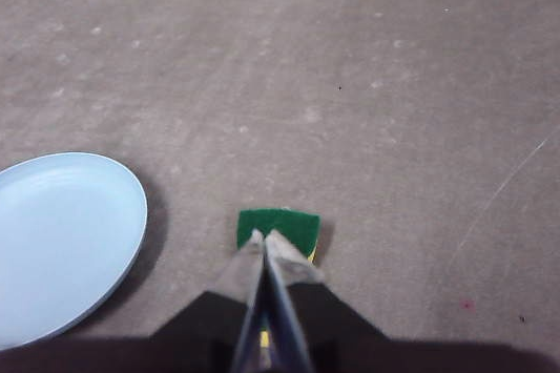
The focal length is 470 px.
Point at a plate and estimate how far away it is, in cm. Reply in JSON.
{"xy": [39, 244], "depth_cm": 42.2}
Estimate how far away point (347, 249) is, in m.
0.392
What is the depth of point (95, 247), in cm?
41.3
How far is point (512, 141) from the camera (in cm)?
45.2
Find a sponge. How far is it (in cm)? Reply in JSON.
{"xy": [301, 226], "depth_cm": 37.2}
